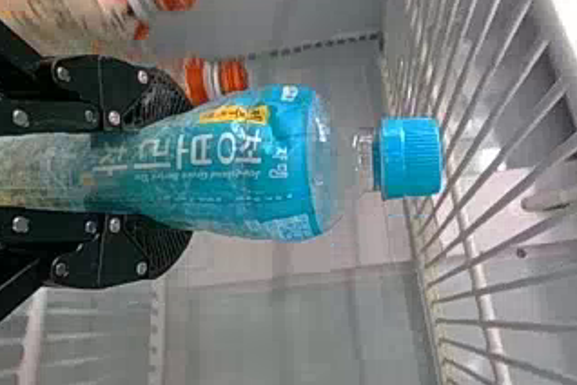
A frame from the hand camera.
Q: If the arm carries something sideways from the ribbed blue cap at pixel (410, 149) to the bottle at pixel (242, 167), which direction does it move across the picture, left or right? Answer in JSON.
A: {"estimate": "left"}
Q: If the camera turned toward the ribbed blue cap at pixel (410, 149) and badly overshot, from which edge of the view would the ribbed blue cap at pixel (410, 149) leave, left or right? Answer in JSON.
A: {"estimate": "left"}
